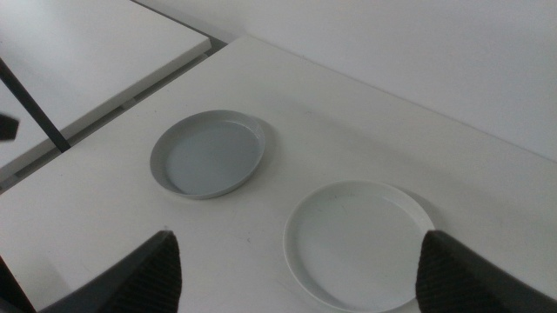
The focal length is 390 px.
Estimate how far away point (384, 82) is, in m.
0.673
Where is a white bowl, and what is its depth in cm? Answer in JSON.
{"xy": [357, 243], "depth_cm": 49.4}
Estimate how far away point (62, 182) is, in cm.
62.9
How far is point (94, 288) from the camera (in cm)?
8.3
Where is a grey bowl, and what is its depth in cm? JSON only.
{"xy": [209, 152], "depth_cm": 62.8}
